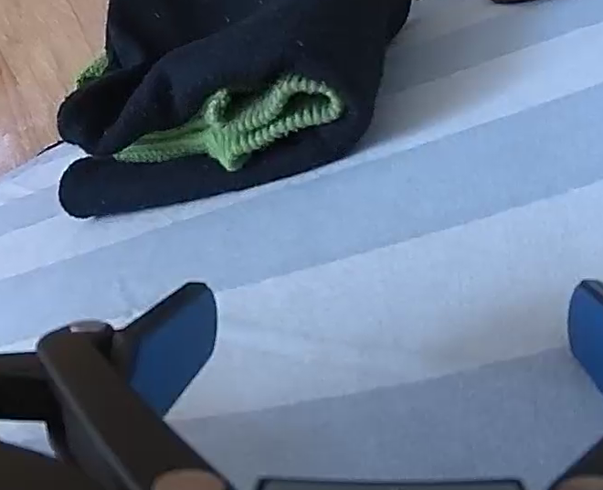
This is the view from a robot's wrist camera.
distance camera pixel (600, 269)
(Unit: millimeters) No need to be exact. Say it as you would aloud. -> One hundred sixty-six millimetres.
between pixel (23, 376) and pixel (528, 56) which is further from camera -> Pixel (528, 56).
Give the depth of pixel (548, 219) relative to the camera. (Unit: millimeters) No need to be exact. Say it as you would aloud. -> One hundred ninety-two millimetres.
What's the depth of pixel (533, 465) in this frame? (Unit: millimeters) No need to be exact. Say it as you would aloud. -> One hundred twenty-one millimetres.
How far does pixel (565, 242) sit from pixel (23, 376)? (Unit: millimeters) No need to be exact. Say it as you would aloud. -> One hundred forty-seven millimetres.
